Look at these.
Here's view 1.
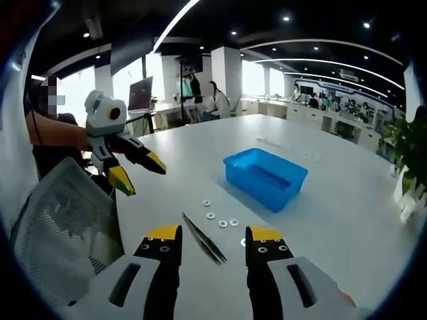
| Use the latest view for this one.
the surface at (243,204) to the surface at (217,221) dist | 6.7 cm |
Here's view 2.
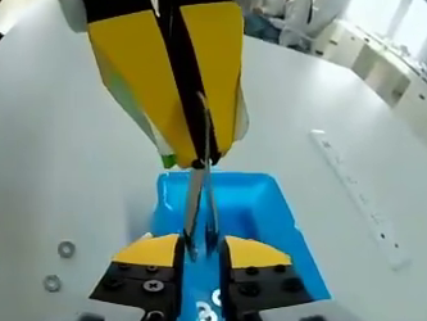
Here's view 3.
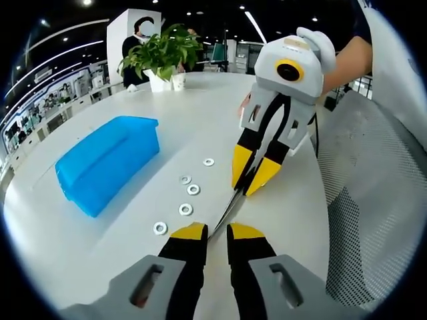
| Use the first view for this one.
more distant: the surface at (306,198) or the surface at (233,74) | the surface at (233,74) |
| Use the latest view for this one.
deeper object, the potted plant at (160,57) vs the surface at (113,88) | the surface at (113,88) |
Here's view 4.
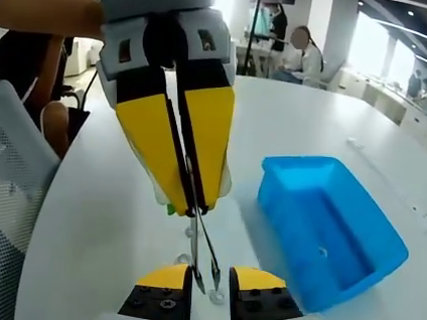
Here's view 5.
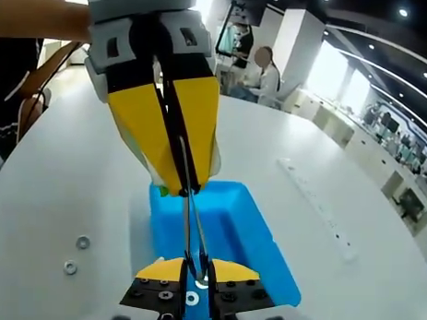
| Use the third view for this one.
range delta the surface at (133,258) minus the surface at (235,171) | -5.9 cm |
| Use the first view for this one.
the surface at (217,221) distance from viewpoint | 23.6 cm |
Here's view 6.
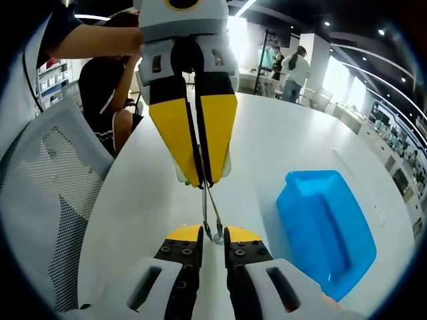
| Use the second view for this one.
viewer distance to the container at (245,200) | 29.3 cm |
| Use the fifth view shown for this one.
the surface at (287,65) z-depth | 346.0 cm |
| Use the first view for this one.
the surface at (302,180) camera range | 24.7 cm |
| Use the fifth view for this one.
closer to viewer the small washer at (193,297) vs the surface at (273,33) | the small washer at (193,297) |
